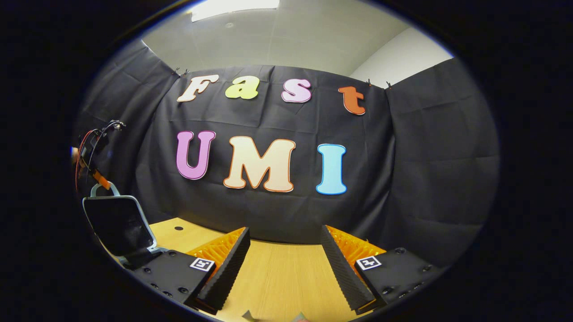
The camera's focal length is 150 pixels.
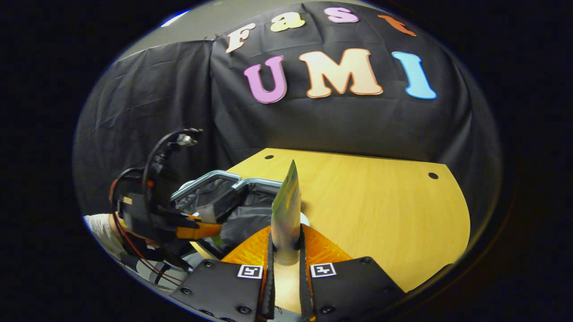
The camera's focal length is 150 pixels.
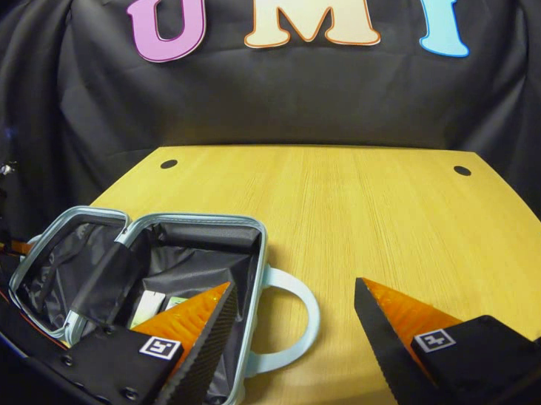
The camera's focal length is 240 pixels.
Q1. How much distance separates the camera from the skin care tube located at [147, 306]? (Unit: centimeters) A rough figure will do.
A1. 29 centimetres

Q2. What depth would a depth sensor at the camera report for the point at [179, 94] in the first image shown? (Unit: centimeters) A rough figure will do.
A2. 74 centimetres

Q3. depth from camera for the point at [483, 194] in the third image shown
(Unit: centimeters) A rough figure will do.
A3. 43 centimetres

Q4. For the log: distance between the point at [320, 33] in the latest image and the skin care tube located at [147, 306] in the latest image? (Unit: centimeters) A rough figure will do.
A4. 75 centimetres

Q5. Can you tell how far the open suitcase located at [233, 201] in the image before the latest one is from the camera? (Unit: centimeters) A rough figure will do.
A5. 45 centimetres

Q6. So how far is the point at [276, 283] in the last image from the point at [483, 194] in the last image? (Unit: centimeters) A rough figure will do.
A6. 57 centimetres

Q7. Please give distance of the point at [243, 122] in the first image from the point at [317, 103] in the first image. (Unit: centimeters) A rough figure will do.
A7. 46 centimetres

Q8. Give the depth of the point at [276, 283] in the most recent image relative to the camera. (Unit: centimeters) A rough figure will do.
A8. 29 centimetres

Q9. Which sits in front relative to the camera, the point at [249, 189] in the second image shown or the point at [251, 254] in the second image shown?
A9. the point at [251, 254] in the second image shown

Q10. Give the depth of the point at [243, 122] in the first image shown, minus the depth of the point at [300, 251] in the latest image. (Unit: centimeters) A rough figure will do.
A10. 37 centimetres

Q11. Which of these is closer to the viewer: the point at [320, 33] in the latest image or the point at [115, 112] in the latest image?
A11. the point at [320, 33] in the latest image

